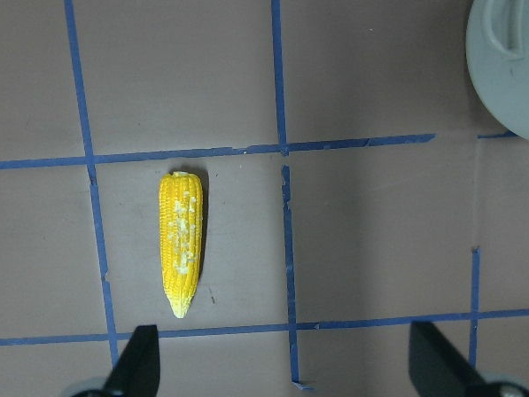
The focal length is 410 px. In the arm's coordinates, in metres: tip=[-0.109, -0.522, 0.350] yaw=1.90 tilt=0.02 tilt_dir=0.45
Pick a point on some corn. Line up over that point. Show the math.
Corn: at (182, 237)
Spot straight below the gripper: (260, 194)
Gap right in the image: about -0.093 m
Gap up in the image: about -0.042 m
Image right, in the arm's axes = (cos(yaw), sin(yaw)) = (cos(1.90), sin(1.90)) = (-0.323, 0.946)
Image up, in the arm's axes = (-sin(yaw), cos(yaw)) = (-0.946, -0.323)
Move = gap right * image right + gap up * image up = -0.093 * (-0.323, 0.946) + (-0.042) * (-0.946, -0.323) = (0.070, -0.074) m
Goal = tip + move = (-0.109, -0.522) + (0.070, -0.074) = (-0.039, -0.596) m
Distance to move = sqrt(0.070^2 + (-0.074)^2) = 0.102 m
Lined up already (within 0.02 m)? 0.102 >= 0.02, so no
